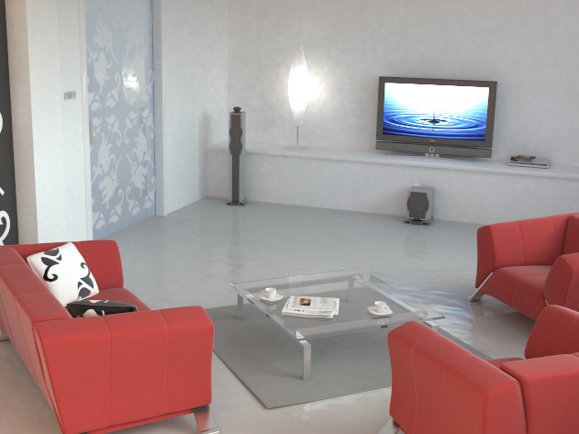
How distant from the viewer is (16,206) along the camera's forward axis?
22.3ft

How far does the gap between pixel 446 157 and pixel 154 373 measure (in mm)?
6112

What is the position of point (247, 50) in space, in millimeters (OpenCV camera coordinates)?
(-540, -2134, 10378)

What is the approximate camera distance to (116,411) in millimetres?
4208

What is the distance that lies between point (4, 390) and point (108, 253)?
3.85 feet

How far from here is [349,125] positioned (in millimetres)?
10136

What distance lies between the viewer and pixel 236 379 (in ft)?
16.8

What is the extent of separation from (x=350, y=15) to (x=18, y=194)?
4832 millimetres

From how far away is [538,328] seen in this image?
14.9ft

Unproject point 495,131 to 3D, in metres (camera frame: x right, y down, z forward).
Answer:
(2.41, -1.00, 9.54)

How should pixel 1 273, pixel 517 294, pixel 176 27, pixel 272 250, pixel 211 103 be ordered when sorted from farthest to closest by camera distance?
pixel 211 103 > pixel 176 27 > pixel 272 250 > pixel 517 294 > pixel 1 273

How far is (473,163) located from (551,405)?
592cm

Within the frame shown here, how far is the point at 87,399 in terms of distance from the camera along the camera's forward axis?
4.11m

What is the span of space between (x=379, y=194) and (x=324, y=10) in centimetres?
237

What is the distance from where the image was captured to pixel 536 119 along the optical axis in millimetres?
9356

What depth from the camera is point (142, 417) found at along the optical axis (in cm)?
429

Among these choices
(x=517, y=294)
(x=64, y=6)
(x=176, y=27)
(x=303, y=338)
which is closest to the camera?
(x=303, y=338)

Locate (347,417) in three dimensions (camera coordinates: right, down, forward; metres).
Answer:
(0.33, 1.15, 4.65)

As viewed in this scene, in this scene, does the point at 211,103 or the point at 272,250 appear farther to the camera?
the point at 211,103

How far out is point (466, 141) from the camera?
9437 mm

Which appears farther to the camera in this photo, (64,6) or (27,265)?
(64,6)

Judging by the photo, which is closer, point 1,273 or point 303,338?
point 1,273

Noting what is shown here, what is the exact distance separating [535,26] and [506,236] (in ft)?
12.4
